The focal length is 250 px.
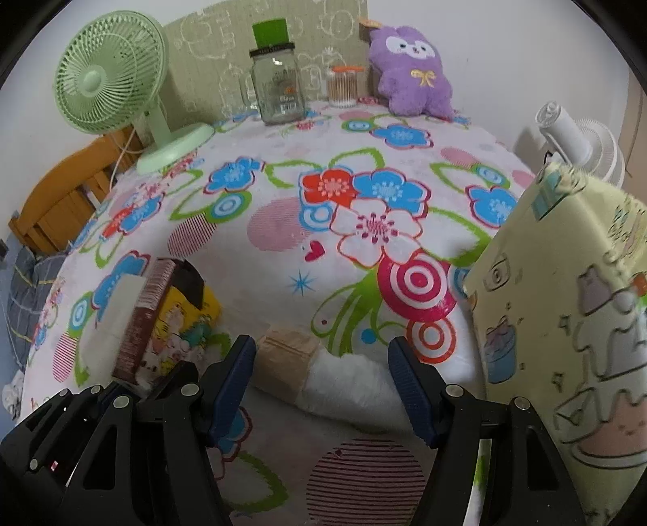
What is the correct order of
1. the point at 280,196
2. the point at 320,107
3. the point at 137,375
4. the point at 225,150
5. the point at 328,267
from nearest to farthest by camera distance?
the point at 137,375 < the point at 328,267 < the point at 280,196 < the point at 225,150 < the point at 320,107

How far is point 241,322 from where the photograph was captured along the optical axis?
0.147m

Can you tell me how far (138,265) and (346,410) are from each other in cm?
22.0

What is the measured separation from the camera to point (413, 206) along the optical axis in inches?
7.56

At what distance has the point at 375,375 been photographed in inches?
4.28

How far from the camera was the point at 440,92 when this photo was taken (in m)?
0.293

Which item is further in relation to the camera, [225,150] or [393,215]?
[225,150]

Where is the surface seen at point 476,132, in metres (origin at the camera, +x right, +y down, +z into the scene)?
(0.246, -0.230, 0.291)

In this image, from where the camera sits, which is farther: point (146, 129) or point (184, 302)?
point (146, 129)

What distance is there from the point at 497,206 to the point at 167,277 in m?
0.263

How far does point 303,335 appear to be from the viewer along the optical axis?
11.9 centimetres

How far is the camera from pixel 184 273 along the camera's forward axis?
11.8 cm

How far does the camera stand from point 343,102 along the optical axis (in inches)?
14.71

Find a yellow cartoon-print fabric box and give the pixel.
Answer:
(566, 324)

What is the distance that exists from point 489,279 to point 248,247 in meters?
0.162

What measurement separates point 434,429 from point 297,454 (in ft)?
0.238

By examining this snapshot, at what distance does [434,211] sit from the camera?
0.610 feet

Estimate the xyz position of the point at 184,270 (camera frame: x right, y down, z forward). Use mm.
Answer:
(-73, -4, 118)
